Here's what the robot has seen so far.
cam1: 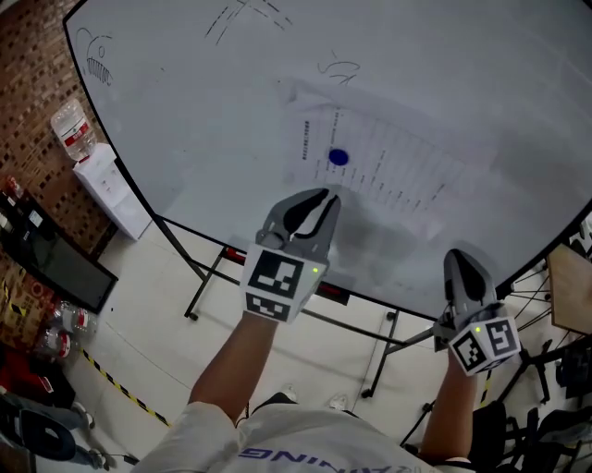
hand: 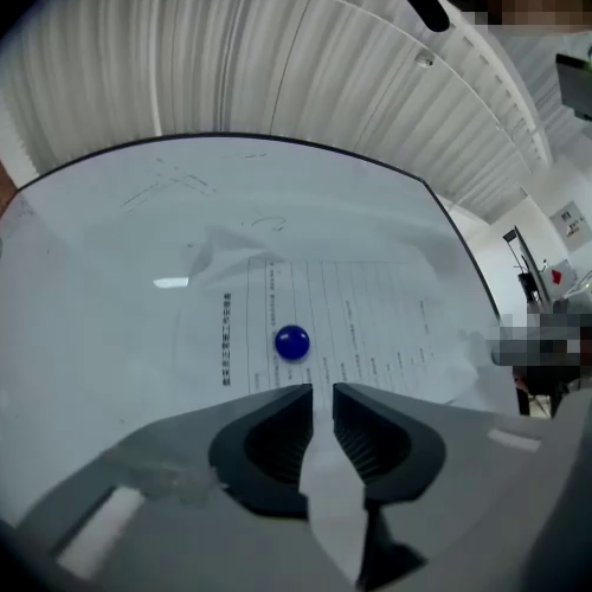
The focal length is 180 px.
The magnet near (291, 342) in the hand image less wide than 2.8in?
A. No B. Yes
B
